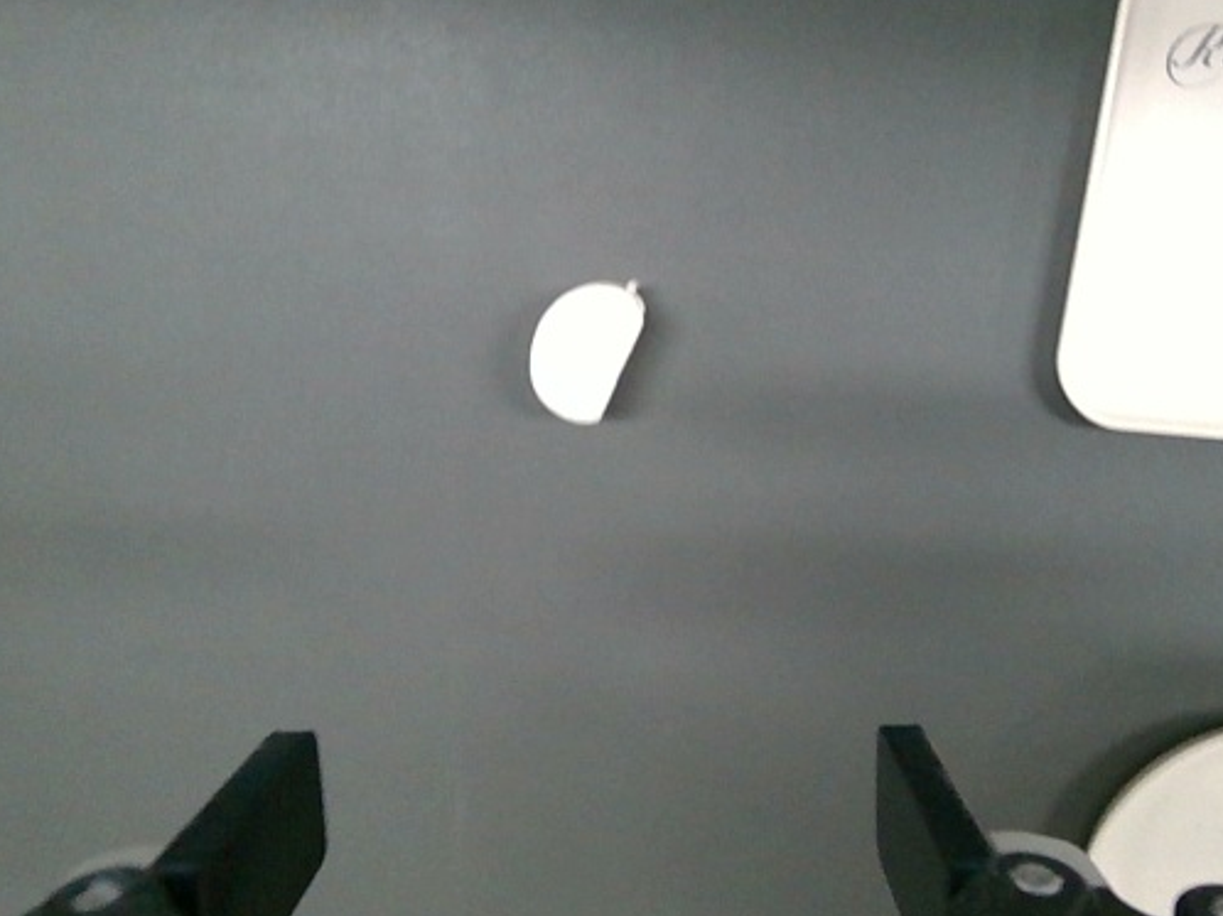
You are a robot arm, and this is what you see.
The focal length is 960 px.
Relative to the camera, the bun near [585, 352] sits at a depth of 16.7 inches.
